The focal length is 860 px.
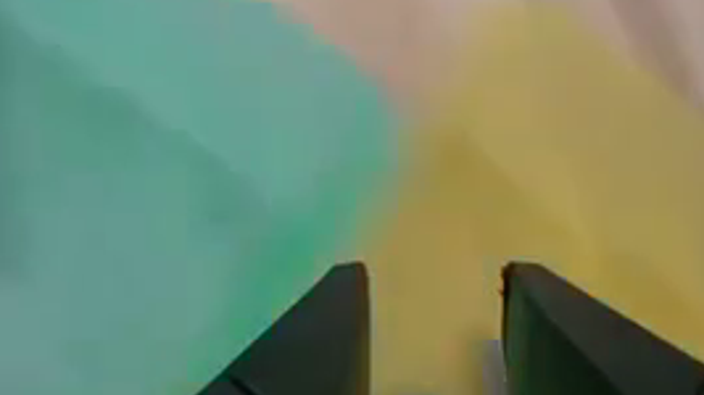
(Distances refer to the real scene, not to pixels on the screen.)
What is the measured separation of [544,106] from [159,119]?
0.138m

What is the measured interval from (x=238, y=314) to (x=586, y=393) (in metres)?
0.172

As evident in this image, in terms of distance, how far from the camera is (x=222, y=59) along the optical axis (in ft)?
0.856

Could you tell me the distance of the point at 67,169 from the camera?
0.766 feet

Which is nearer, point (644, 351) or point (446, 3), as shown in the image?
point (644, 351)

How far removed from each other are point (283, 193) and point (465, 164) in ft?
0.215

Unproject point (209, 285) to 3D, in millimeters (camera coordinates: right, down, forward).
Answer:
(-40, 24, 240)

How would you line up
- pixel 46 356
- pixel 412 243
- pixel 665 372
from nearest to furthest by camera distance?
1. pixel 665 372
2. pixel 46 356
3. pixel 412 243

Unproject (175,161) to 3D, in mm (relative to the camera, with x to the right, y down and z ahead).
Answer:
(-51, -10, 246)

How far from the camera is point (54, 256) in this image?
0.226 meters

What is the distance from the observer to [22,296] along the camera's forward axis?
8.69 inches

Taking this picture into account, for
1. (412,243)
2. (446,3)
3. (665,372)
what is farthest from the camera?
(446,3)

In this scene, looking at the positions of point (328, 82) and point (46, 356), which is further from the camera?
point (328, 82)

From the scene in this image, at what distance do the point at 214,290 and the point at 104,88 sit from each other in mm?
66

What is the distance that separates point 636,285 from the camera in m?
0.298

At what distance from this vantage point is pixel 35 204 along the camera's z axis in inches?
8.97

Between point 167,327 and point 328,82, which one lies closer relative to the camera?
point 167,327

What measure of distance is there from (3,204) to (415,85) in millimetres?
134

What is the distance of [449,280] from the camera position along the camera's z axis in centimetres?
27.0

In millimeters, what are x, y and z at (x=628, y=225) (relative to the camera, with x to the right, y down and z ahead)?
(99, 10, 305)

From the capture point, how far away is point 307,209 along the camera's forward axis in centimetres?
25.7

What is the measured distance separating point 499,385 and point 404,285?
0.043 meters

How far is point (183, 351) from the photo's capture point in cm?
23.3
